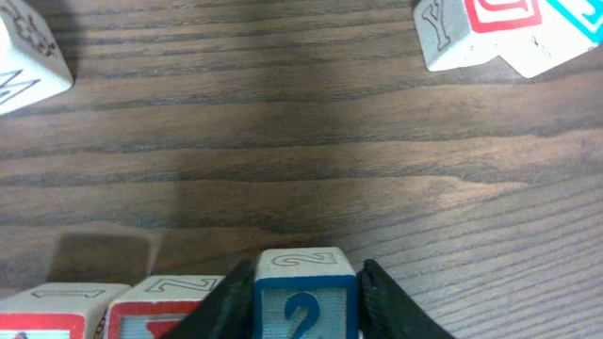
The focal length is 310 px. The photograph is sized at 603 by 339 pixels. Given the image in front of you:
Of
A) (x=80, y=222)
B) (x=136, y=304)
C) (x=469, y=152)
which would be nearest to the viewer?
(x=136, y=304)

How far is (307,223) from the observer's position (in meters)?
0.120

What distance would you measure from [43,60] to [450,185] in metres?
0.156

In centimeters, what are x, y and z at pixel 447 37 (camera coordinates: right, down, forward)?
(5.6, -5.2, 11.8)

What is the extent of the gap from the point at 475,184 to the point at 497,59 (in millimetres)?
60

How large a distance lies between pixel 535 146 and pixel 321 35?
0.358 feet

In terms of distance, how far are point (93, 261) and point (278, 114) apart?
8.6 centimetres

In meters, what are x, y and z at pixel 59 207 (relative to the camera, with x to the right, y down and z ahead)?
(-0.087, 0.013, 0.108)

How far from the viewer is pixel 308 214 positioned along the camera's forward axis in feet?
0.394

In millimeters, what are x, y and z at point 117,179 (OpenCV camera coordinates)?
(-68, 4, 111)

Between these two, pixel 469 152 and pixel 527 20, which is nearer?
pixel 527 20

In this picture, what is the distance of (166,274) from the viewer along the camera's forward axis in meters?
0.110

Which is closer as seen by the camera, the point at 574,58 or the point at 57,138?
the point at 57,138

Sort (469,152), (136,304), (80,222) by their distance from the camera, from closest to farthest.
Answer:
(136,304)
(80,222)
(469,152)

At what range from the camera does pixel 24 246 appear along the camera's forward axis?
10.5cm

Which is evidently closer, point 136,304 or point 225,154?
point 136,304

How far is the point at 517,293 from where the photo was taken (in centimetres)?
12.9

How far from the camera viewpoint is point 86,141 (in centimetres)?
11.1

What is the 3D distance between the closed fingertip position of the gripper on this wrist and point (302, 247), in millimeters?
24

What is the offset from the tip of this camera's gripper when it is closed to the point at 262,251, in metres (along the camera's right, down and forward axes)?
(-0.014, -0.004, 0.015)

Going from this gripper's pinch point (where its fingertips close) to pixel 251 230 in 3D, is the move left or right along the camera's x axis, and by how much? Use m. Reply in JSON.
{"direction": "left", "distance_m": 0.019}

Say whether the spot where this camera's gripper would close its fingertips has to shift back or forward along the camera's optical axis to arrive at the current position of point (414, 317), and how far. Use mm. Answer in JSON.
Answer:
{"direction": "back", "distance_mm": 33}

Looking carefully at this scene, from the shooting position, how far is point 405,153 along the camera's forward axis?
5.07 inches

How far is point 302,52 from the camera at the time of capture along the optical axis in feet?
0.418

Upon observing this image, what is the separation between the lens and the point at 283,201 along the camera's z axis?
11.9cm

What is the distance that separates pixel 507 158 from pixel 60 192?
18.0 centimetres

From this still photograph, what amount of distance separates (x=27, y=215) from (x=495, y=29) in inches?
6.97
